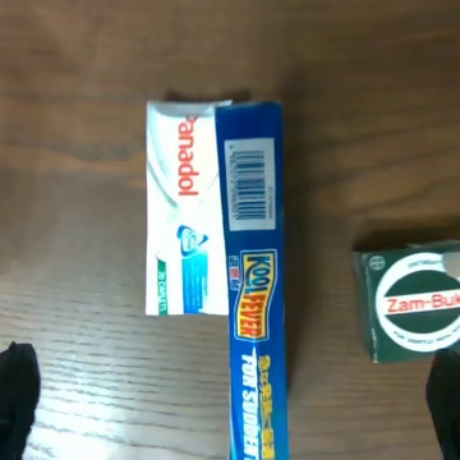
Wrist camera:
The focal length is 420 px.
Compared with the jaws, is the small green Zam-Buk box @ (419,303) on the left or the right?
right
